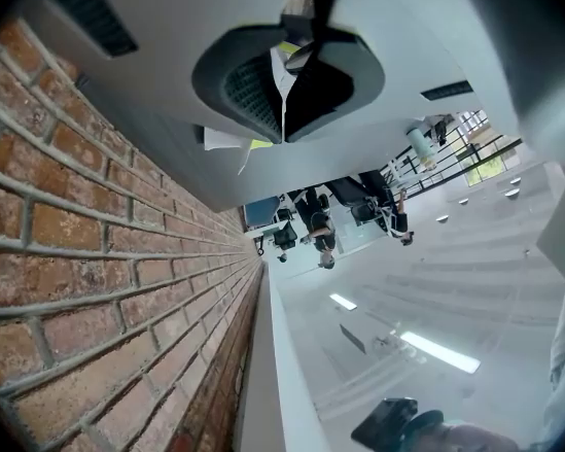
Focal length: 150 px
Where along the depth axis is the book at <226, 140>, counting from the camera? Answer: 33.4 cm
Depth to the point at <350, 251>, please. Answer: 477.5 cm
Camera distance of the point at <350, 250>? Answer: 479.4 cm
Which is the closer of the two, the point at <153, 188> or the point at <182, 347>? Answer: The point at <182, 347>
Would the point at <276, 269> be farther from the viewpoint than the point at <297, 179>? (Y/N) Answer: Y
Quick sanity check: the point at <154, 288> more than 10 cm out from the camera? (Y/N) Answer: Y
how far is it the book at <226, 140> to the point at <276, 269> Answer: 461.3 cm
